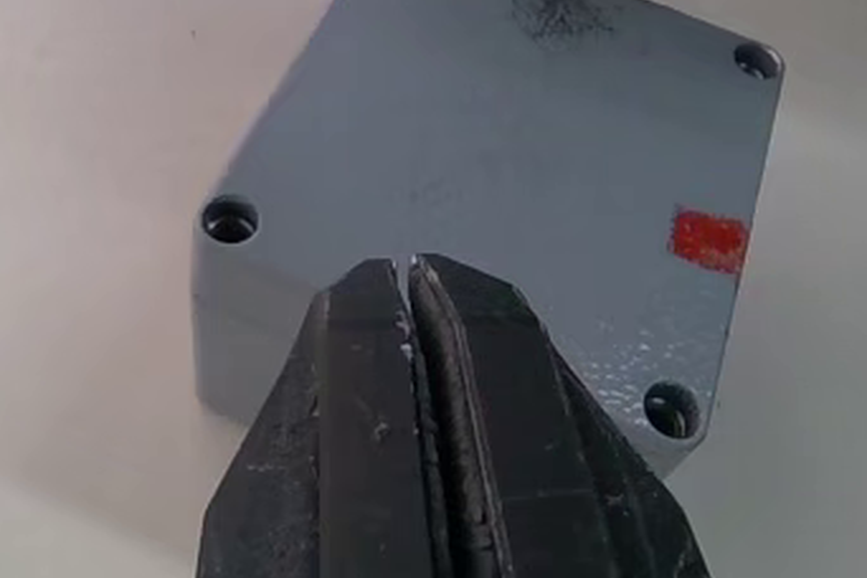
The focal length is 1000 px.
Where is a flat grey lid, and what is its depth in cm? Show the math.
Pixel: (538, 153)
Endpoints: (236, 149), (743, 261)
Apparent span = √((743 − 236)² + (261 − 149)²) = 519 px
Real span ≈ 7.4 cm
Distance = focal length × real span / apparent span = 1000 × 7.4 / 519 = 14.3 cm
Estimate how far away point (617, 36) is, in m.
0.162
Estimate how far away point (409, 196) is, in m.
0.141
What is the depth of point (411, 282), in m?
0.091
